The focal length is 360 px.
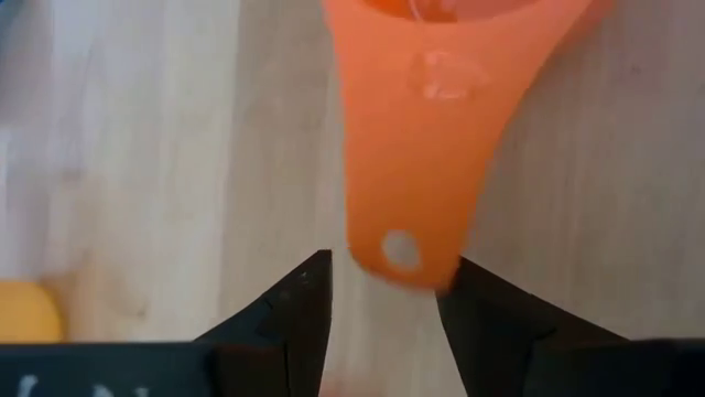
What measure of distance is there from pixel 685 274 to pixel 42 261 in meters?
0.331

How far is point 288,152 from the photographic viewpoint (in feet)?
0.508

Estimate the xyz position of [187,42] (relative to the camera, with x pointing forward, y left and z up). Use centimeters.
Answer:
(17.4, 8.2, 7.8)

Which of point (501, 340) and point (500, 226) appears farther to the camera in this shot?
point (500, 226)

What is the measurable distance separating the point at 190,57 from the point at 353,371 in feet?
0.539

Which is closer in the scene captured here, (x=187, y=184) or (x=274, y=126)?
(x=274, y=126)

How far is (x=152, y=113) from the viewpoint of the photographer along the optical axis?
0.612ft

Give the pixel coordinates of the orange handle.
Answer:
(410, 178)

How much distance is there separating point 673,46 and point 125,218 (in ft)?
0.813

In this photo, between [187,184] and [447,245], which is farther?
[187,184]

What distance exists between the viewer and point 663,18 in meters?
0.103

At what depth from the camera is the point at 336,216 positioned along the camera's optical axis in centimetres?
14.7

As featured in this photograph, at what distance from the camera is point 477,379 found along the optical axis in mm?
79

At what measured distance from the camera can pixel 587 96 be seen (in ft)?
0.364

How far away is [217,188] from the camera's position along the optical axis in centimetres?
17.1

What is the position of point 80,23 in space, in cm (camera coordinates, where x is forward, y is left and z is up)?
(20.6, 16.0, 10.4)

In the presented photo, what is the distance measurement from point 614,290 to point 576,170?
3.9cm

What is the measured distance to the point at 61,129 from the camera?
0.719ft
